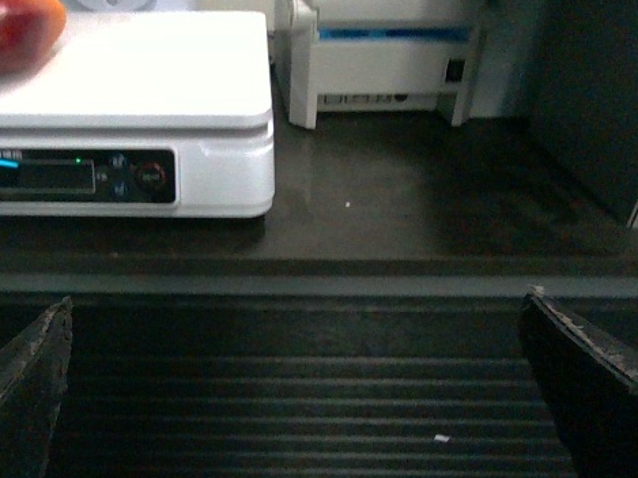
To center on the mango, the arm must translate left.
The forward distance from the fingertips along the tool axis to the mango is 0.288 metres.
